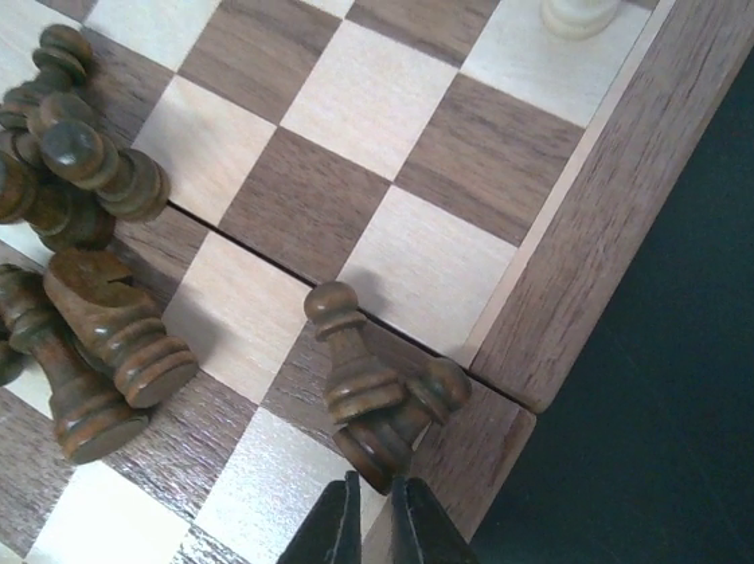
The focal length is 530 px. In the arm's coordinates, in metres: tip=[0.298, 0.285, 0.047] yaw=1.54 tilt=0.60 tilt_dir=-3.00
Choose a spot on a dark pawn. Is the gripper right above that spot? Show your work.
Dark pawn: pixel (363, 386)
Spot straight below the gripper: (375, 505)
Gap right in the picture ≈ -0.003 m
Gap up in the picture ≈ 0.022 m
Picture right, in the arm's axes = (cos(yaw), sin(yaw)) = (cos(1.54), sin(1.54)) = (0.031, 1.000)
Picture up, in the arm's axes = (-sin(yaw), cos(yaw)) = (-1.000, 0.031)
Move = gap right × picture right + gap up × picture up = -0.003 × (0.031, 1.000) + 0.022 × (-1.000, 0.031) = (-0.022, -0.002) m
New position = tip + move = (0.298, 0.285) + (-0.022, -0.002) = (0.276, 0.283) m
Length of the move = √((-0.022)² + (-0.002)²) = 0.022 m
Lined up (within 0.02 m)? 0.022 ≥ 0.02, so no
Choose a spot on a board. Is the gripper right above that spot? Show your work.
Board: pixel (394, 148)
Spot straight below the gripper: (375, 505)
Gap right in the picture ≈ 0.003 m
Gap up in the picture ≈ 0.075 m
Picture right, in the arm's axes = (cos(yaw), sin(yaw)) = (cos(1.54), sin(1.54)) = (0.031, 1.000)
Picture up, in the arm's axes = (-sin(yaw), cos(yaw)) = (-1.000, 0.031)
Move = gap right × picture right + gap up × picture up = 0.003 × (0.031, 1.000) + 0.075 × (-1.000, 0.031) = (-0.075, 0.005) m
New position = tip + move = (0.298, 0.285) + (-0.075, 0.005) = (0.223, 0.290) m
Length of the move = √((-0.075)² + 0.005²) = 0.075 m
Lined up (within 0.02 m)? 0.075 ≥ 0.02, so no
